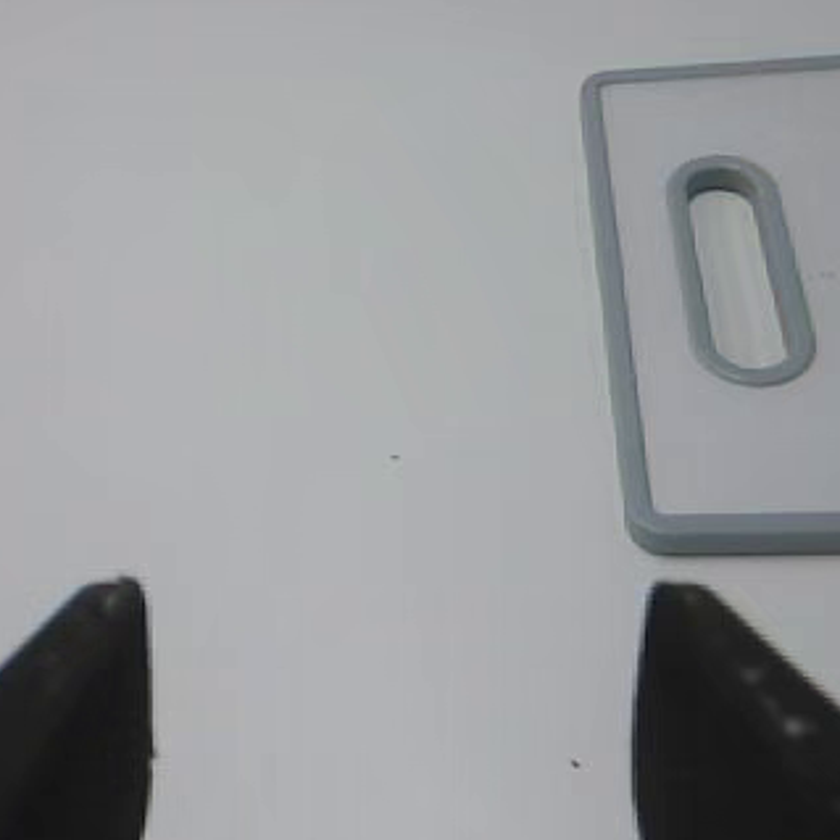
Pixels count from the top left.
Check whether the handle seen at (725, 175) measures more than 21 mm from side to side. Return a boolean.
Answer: true
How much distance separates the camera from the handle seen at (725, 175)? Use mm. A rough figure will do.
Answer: 493
